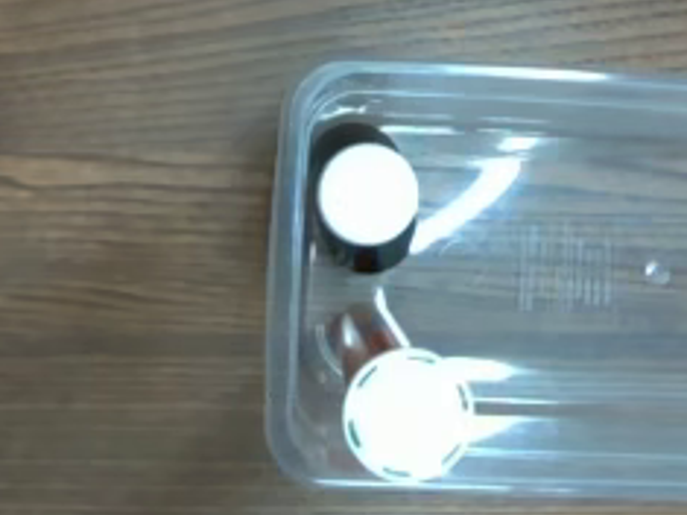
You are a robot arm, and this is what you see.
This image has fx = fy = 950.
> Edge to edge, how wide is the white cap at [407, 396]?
Around 3.3 centimetres.
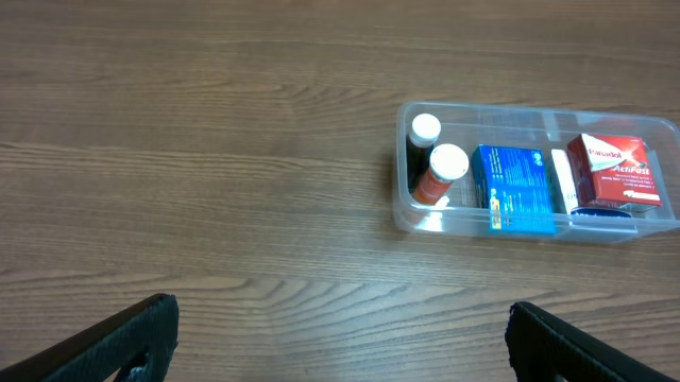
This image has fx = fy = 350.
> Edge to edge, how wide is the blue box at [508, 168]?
Around 8.3 centimetres.
